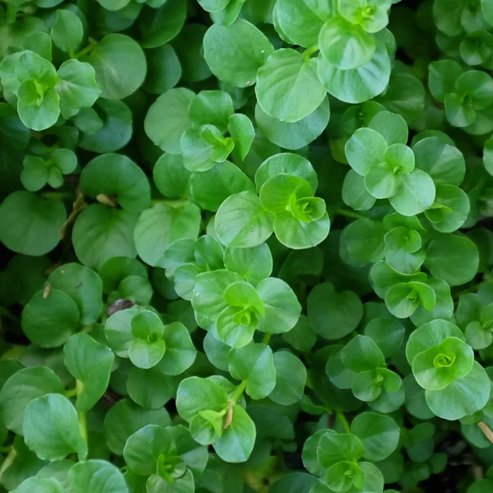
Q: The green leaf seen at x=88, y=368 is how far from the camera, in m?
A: That's 0.238 m.
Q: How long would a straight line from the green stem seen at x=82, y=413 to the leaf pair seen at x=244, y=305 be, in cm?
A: About 6.0 cm, straight-line.
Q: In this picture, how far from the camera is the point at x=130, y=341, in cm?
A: 24.6 cm from the camera.
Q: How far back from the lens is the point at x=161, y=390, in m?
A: The depth is 0.249 m.
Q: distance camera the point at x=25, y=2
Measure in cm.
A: Its depth is about 26.5 cm.
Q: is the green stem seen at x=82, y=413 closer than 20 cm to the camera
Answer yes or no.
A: No.
